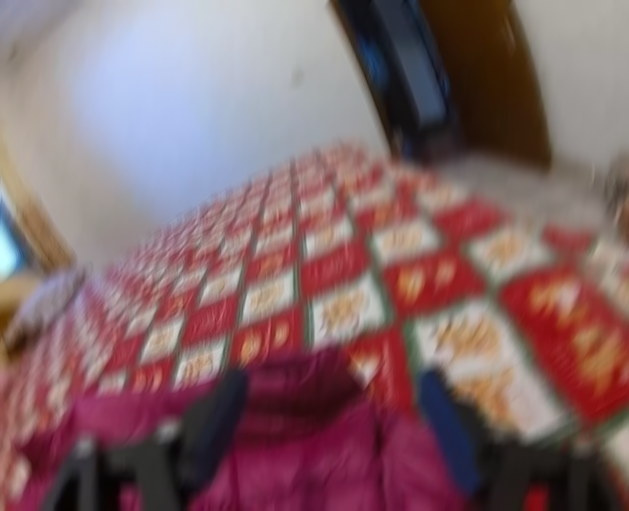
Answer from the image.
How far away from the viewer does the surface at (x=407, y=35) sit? about 2.668 metres
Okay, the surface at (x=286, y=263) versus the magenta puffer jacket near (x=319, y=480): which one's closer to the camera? the magenta puffer jacket near (x=319, y=480)
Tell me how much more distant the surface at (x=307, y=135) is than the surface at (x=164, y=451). about 1.824 metres
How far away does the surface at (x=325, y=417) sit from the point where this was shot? about 0.190 metres
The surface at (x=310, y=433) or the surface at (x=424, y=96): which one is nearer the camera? the surface at (x=310, y=433)
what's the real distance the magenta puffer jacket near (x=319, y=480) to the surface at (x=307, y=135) about 1.950 metres
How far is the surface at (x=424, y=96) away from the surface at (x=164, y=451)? about 3.650 metres
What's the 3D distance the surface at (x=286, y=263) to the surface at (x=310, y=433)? about 0.288 metres
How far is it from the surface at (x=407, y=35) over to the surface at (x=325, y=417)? about 3.676 metres
